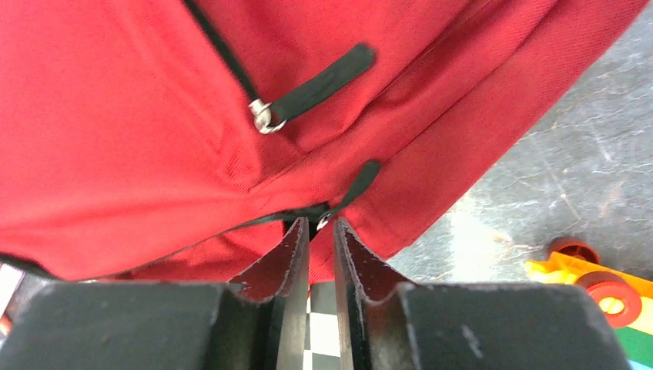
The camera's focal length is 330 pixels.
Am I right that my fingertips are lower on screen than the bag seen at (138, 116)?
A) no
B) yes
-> B) yes
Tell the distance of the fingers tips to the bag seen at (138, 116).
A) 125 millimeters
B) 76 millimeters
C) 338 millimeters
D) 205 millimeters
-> A) 125 millimeters
